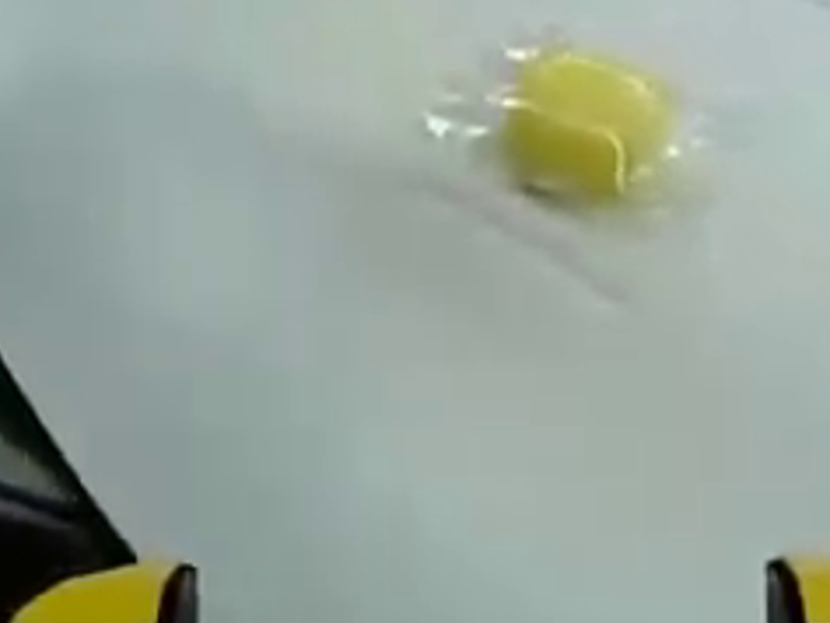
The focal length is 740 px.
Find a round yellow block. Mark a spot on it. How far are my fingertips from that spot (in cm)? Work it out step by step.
Where the fingertips would meet: pixel (541, 549), depth ≈ 12.8 cm
Round yellow block: pixel (586, 120), depth ≈ 31.6 cm
Forward = object depth − fingertip depth = 31.6 − 12.8 = 18.8 cm
Right of the fingertips ≈ 3.5 cm
Down from the fingertips ≈ -11.0 cm
Total distance = √(forward² + right² + down²) = √(18.8² + 3.5² + (-11.0)²) = 22.1 cm
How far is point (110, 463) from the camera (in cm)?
23.6
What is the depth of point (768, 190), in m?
0.34
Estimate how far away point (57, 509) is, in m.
0.23
